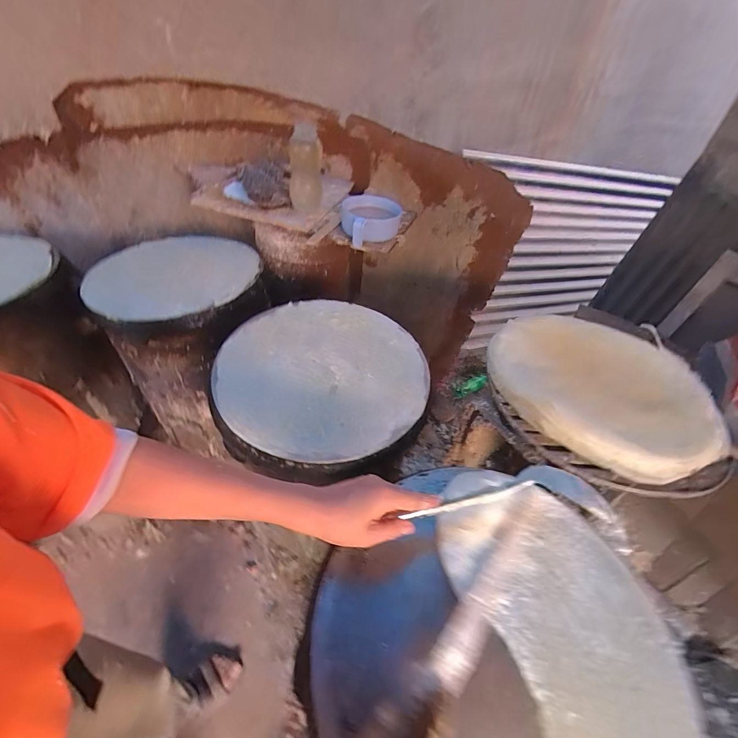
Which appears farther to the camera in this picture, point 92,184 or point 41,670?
point 92,184

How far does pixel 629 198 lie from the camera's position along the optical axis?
5.831 ft

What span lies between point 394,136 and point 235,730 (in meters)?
1.656

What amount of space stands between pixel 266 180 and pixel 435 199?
19.71 inches

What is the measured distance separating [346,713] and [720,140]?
165.4cm

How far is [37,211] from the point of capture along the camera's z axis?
100.0 centimetres

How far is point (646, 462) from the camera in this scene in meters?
0.545

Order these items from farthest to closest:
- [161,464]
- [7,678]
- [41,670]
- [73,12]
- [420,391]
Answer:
1. [73,12]
2. [420,391]
3. [161,464]
4. [41,670]
5. [7,678]

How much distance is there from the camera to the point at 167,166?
1.101 m

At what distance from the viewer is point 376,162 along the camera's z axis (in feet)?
3.696

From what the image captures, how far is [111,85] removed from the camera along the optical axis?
37.90 inches

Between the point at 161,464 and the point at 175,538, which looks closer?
the point at 161,464

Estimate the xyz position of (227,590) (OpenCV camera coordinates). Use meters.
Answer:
(-0.443, 0.694, 1.114)

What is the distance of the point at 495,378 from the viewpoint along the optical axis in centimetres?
63.9

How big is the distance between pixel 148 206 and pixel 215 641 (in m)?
1.332

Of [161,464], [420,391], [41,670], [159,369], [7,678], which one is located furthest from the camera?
[159,369]

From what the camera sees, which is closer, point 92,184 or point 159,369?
point 159,369

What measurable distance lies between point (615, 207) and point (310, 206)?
165.0 cm

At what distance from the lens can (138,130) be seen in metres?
1.011

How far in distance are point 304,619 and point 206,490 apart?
3.130 ft

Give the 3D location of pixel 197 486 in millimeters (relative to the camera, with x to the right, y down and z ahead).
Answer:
(-164, 112, 339)

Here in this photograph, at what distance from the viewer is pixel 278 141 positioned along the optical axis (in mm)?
1165

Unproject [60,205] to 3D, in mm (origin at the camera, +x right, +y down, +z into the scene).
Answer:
(-889, -472, 1025)
